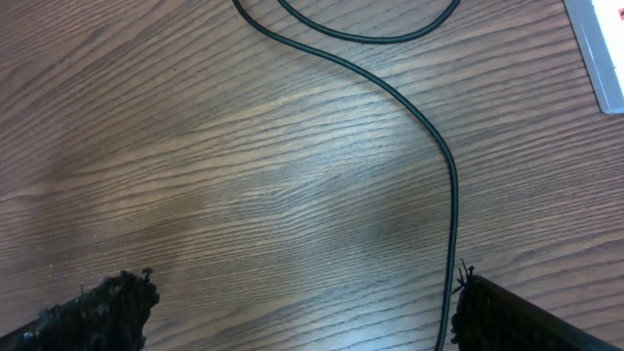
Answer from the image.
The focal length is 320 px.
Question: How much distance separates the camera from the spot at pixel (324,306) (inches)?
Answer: 10.5

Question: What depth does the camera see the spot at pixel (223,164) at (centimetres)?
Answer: 27.7

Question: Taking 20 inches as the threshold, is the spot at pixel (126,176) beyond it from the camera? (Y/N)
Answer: N

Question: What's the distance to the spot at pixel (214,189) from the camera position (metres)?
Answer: 0.280

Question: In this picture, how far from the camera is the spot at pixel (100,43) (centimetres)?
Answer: 29.4

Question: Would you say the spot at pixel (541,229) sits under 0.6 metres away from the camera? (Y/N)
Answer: Y

